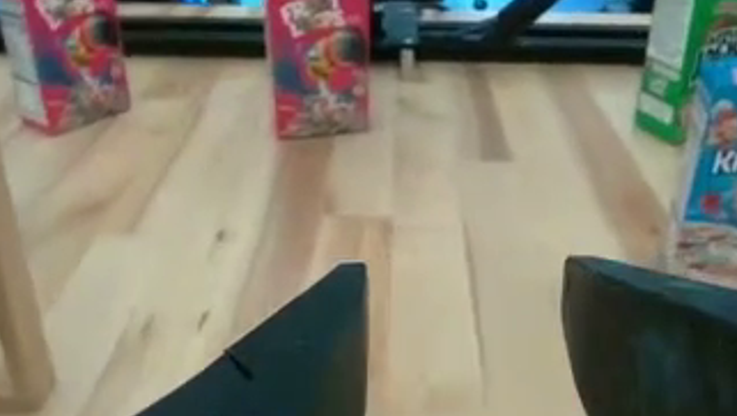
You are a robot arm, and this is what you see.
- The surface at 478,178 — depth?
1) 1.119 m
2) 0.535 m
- 2
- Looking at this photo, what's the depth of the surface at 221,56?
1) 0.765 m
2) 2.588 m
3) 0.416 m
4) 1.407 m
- 1
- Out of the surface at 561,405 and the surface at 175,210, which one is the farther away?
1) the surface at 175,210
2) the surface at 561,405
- 1
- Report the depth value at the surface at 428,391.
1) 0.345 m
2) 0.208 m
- 1
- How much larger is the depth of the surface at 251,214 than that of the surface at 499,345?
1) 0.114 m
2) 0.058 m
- 1
